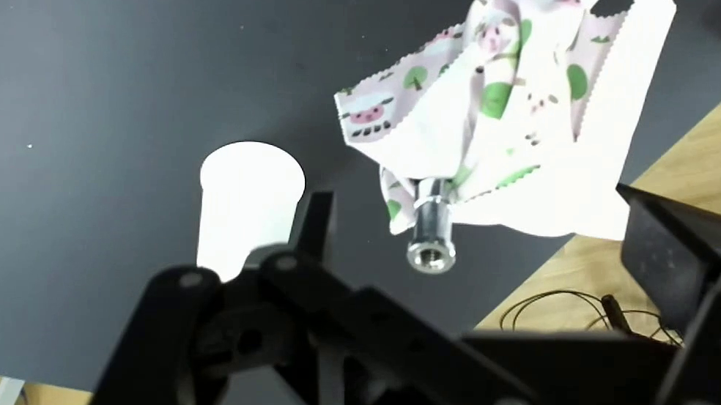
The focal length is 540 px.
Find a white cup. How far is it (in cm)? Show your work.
Position in the image: (250, 173)
Edge pixels: (200, 210), (293, 213)
Size in pixels = √((293 - 200)² + (213 - 210)²) = 93 px
True size ≈ 7.8 cm
Distance from the camera = focal length × true size / size in pixels = 540 × 7.8 / 93 = 45.3 cm
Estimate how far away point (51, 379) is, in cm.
65.7
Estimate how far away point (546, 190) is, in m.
0.202
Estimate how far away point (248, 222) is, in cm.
43.2
